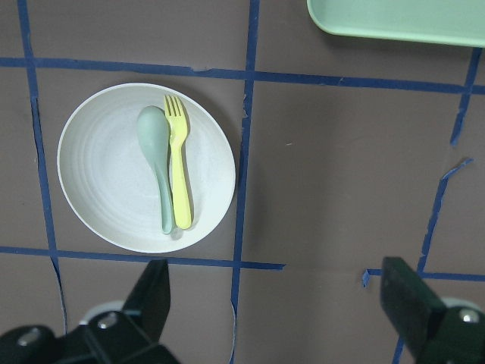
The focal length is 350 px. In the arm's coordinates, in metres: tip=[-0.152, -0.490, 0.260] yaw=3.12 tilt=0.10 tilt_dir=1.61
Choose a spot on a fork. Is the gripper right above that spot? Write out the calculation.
Fork: at (174, 109)
Spot straight below the gripper: (261, 144)
Error right in the image: about -0.095 m
Error up in the image: about 0.043 m
Image right, in the arm's axes = (cos(yaw), sin(yaw)) = (cos(3.12), sin(3.12)) = (-1.000, 0.022)
Image up, in the arm's axes = (-sin(yaw), cos(yaw)) = (-0.022, -1.000)
Move = error right * image right + error up * image up = -0.095 * (-1.000, 0.022) + 0.043 * (-0.022, -1.000) = (0.094, -0.045) m
New position = tip + move = (-0.152, -0.490) + (0.094, -0.045) = (-0.058, -0.535) m
Distance to move = sqrt(0.094^2 + (-0.045)^2) = 0.104 m
Lined up (within 0.02 m)? 0.104 >= 0.02, so no
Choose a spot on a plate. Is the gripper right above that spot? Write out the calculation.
Plate: at (108, 183)
Spot straight below the gripper: (261, 144)
Error right in the image: about -0.183 m
Error up in the image: about -0.044 m
Image right, in the arm's axes = (cos(yaw), sin(yaw)) = (cos(3.12), sin(3.12)) = (-1.000, 0.022)
Image up, in the arm's axes = (-sin(yaw), cos(yaw)) = (-0.022, -1.000)
Move = error right * image right + error up * image up = -0.183 * (-1.000, 0.022) + (-0.044) * (-0.022, -1.000) = (0.184, 0.040) m
New position = tip + move = (-0.152, -0.490) + (0.184, 0.040) = (0.032, -0.450) m
Distance to move = sqrt(0.184^2 + 0.040^2) = 0.188 m
Lined up (within 0.02 m)? 0.188 >= 0.02, so no
